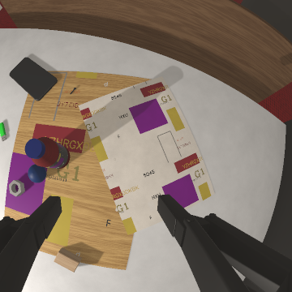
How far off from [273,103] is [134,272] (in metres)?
2.255

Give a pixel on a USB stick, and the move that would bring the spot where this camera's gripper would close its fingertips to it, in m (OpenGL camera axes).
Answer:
(2, 131), offset (-0.305, 0.081, -0.171)

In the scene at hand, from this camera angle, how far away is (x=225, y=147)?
1.261 ft

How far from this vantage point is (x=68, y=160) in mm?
315

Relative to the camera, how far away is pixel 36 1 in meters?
0.400

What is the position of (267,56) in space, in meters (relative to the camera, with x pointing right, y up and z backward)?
(0.425, 0.285, -0.421)

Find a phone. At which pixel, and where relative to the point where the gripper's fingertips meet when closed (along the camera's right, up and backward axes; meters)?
(33, 78), offset (-0.242, 0.219, -0.206)

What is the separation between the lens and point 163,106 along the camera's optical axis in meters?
0.375

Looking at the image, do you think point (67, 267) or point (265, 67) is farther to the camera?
point (265, 67)

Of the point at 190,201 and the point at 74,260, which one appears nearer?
the point at 74,260

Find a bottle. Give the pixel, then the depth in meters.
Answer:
(47, 152), 0.227 meters

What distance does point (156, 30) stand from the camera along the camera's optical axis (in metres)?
0.507

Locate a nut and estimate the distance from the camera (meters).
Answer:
[14,190], 0.282 meters

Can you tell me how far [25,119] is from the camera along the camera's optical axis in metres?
0.319

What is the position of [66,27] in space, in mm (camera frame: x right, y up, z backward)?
(-318, 529, -558)

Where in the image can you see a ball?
(36,174)

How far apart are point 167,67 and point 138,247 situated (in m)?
0.418

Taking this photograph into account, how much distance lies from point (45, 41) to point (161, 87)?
1.176 ft

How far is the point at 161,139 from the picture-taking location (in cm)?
36.1

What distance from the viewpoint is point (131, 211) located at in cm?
32.5

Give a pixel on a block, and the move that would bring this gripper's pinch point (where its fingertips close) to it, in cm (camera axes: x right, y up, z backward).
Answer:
(67, 260), offset (-11.6, -18.5, -13.6)

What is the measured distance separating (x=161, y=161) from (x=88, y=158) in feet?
0.492

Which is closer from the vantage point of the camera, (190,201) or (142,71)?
(190,201)
